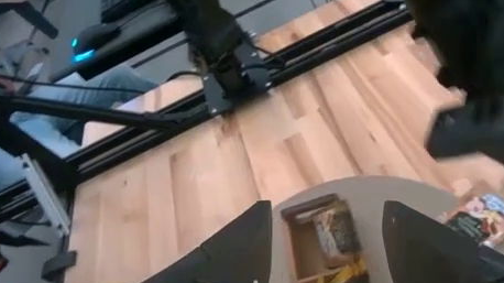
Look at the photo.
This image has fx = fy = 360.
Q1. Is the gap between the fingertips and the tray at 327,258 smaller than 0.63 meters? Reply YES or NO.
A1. YES

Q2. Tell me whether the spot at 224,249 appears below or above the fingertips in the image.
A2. below

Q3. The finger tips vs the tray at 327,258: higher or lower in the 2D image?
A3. higher

